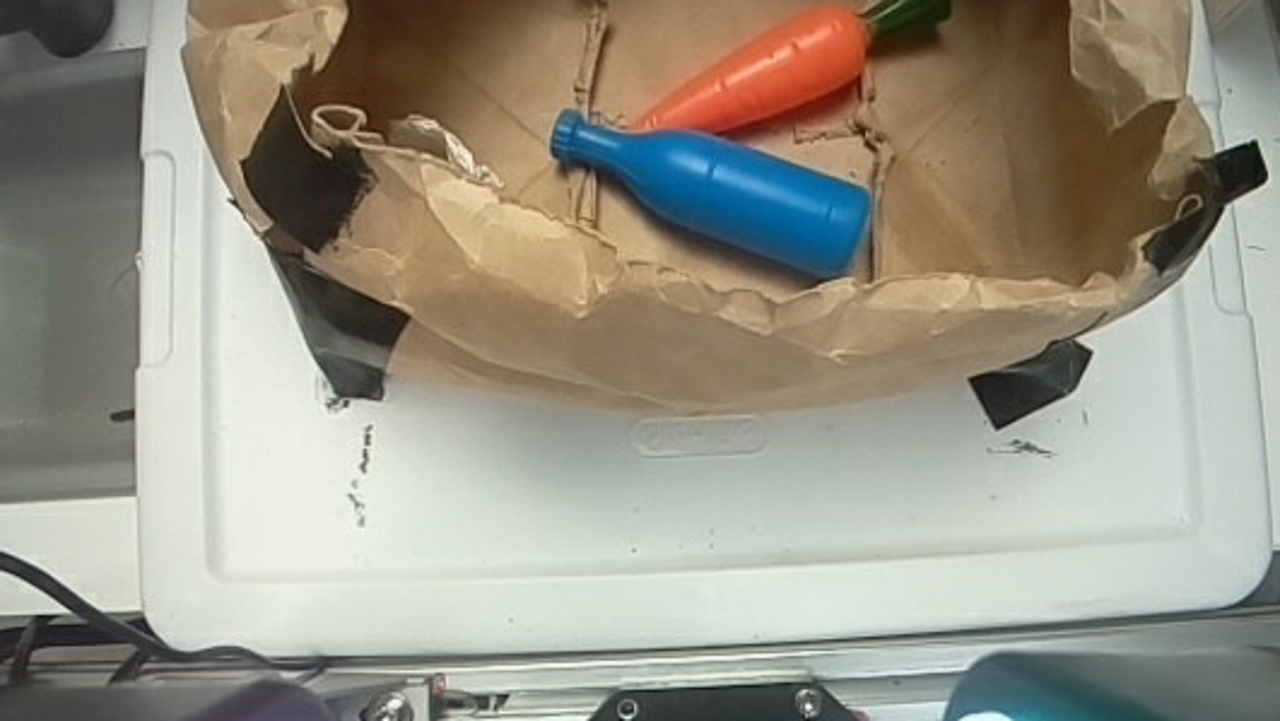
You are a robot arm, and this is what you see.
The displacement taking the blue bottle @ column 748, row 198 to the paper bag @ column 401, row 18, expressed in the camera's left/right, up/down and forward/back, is 12.6 cm left, 8.0 cm up and 3.0 cm forward.
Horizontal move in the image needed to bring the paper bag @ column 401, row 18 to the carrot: right.
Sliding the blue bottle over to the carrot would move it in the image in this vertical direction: up.
